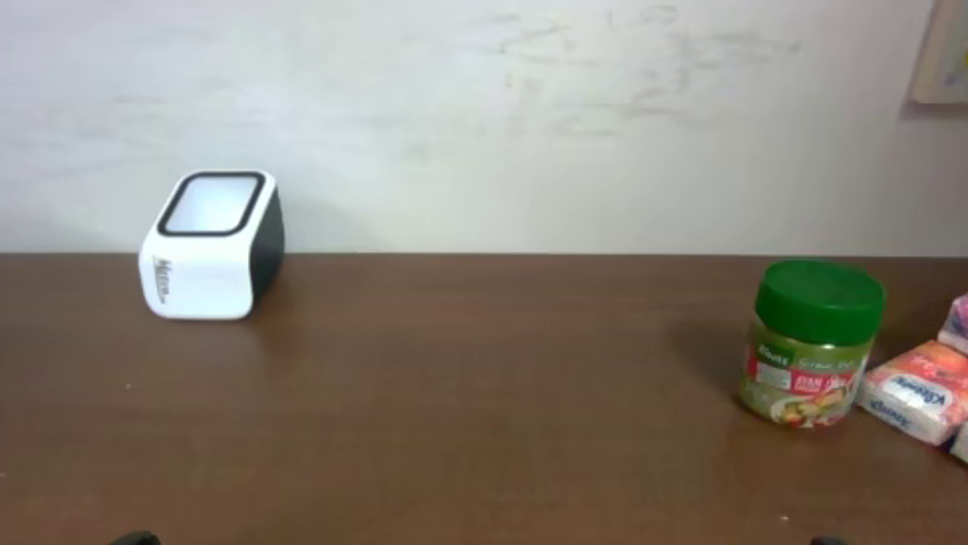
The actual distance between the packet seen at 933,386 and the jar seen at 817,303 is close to 0.102 m.
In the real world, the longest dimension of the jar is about 0.098 m.
